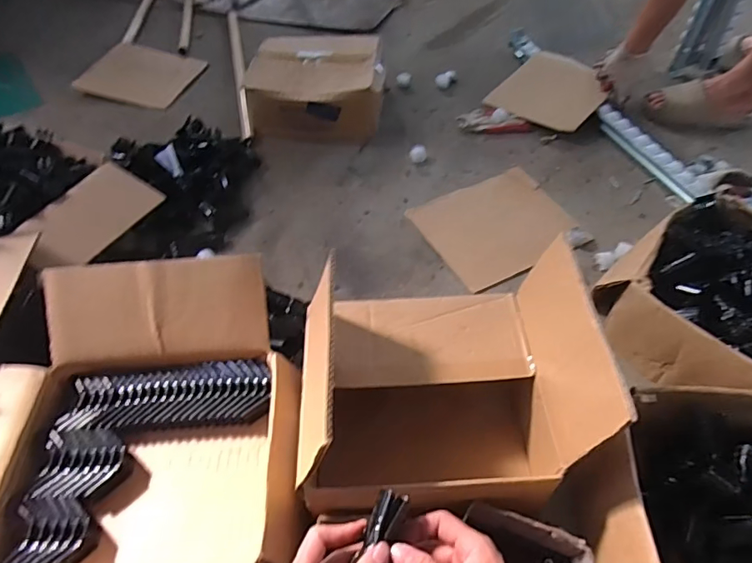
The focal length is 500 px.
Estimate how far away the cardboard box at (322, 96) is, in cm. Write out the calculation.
Endpoints: (244, 89), (383, 89)
True span ≈ 36.1 cm
Span in the image = 383 - 244 = 139 px
Distance from the camera = focal length * true span / span in the image = 500 * 36.1 / 139 = 129.9 cm
